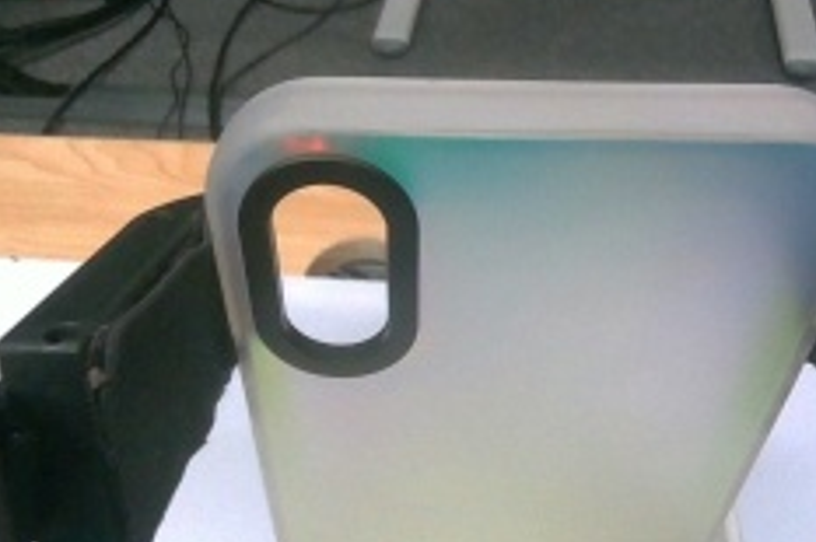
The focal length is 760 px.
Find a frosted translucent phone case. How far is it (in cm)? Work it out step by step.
Position in the image: (506, 452)
Edge pixels: (239, 349), (807, 349)
Apparent span = 807 - 239 = 568 px
Real span ≈ 6.4 cm
Distance from the camera = focal length · real span / apparent span = 760 · 6.4 / 568 = 8.6 cm
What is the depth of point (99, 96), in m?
1.381
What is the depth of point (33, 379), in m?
0.063
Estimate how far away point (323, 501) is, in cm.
9.9
